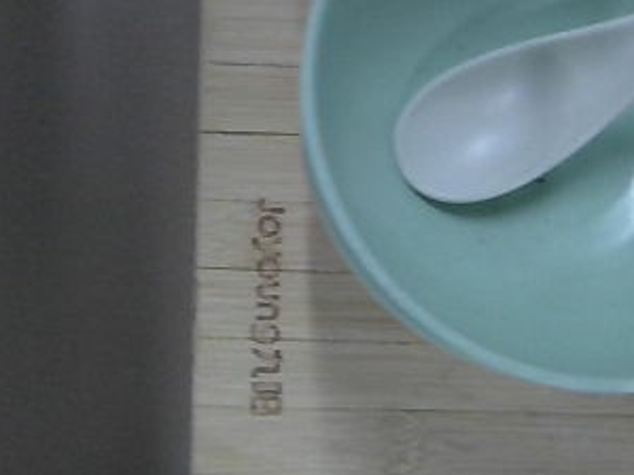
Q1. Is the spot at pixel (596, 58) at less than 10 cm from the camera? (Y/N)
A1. N.

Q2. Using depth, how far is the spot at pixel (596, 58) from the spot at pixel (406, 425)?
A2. 14.0 cm.

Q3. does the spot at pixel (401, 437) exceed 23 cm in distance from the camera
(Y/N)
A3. Y.

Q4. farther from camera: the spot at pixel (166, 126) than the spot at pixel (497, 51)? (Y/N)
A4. Y.

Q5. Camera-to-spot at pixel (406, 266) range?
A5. 24.7 cm.

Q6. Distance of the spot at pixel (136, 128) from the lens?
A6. 33.2 cm.

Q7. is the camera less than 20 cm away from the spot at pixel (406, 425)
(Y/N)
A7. N.

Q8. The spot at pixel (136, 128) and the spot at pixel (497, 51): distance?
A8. 13.2 cm.

